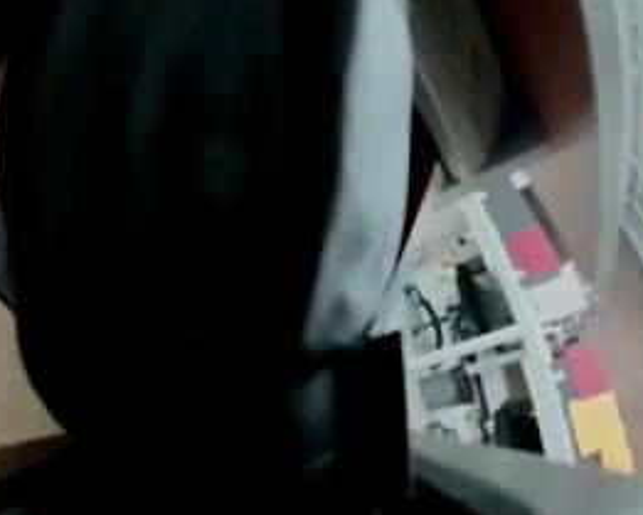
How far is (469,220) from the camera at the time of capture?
2646 millimetres

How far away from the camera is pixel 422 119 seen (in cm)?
16.4

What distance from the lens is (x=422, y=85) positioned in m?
0.136

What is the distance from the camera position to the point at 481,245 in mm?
2514

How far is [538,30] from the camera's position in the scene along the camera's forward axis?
12.8 centimetres

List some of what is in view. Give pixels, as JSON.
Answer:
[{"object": "black folded umbrella", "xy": [208, 163]}]

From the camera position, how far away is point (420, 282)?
10.774ft

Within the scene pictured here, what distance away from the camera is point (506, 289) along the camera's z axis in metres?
2.274

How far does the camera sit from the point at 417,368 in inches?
93.95
